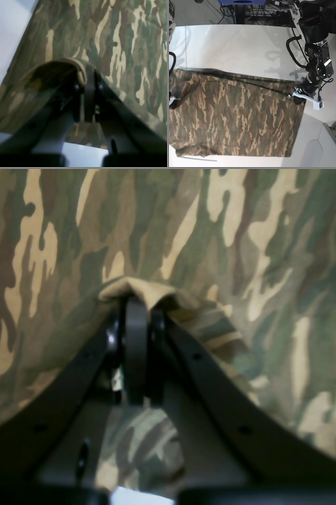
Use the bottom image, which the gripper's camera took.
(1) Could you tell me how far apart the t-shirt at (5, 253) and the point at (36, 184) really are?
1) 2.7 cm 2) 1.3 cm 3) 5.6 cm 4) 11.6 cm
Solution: 3) 5.6 cm
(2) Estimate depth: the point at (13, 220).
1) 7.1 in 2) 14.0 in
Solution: 1) 7.1 in
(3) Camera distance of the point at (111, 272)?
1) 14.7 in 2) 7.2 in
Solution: 2) 7.2 in
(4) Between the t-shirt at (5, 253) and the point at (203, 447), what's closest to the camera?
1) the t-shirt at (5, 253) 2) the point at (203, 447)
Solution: 2) the point at (203, 447)
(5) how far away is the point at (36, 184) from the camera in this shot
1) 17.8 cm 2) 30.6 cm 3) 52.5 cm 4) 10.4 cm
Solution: 1) 17.8 cm
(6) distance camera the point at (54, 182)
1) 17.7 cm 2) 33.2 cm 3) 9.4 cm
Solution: 1) 17.7 cm
